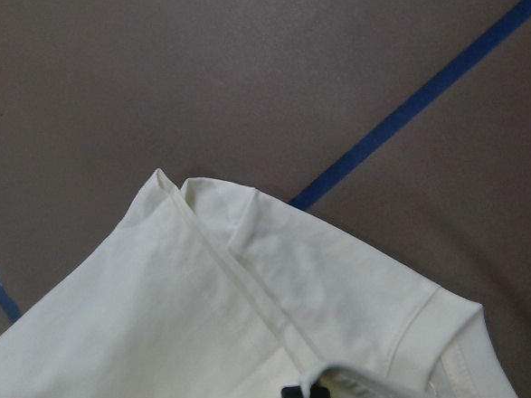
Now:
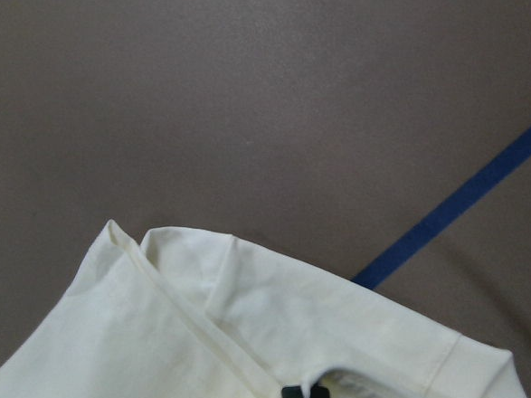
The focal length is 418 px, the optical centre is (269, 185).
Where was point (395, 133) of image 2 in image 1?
[341, 70]
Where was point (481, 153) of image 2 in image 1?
[412, 83]
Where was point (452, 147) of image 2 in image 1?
[388, 80]
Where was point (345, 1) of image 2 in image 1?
out of view
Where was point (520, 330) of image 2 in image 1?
[440, 228]
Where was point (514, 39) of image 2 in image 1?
out of view
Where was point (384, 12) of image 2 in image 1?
out of view
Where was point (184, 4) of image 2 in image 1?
out of view
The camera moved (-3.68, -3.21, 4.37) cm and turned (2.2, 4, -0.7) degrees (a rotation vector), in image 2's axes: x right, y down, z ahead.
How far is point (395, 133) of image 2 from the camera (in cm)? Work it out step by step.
In image 1: (341, 70)
Lens distortion: small
Without the rotation = (341, 70) rotated by (-2.2, -4, 0.7) degrees = (312, 89)
Disparity in x = 312 − 395 = -83 px
Pixels from centre = 312 − 269 = 43 px
Depth = (focal length × move right − pixels from centre × move ahead) ÷ disparity = (418 × (-3.68) − 43 × 4.37) ÷ (-83) = (-1538.24 − 187.91) ÷ (-83) = -1726.15 ÷ (-83) = 20.8 cm
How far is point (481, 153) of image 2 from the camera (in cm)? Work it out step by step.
In image 1: (412, 83)
Lens distortion: small
Without the rotation = (412, 83) rotated by (-2.2, -4, 0.7) degrees = (380, 103)
Disparity in x = 380 − 481 = -101 px
Pixels from centre = 380 − 269 = 111 px
Depth = (focal length × move right − pixels from centre × move ahead) ÷ disparity = (418 × (-3.68) − 111 × 4.37) ÷ (-101) = (-1538.24 − 485.07) ÷ (-101) = -2023.31 ÷ (-101) = 20.0 cm
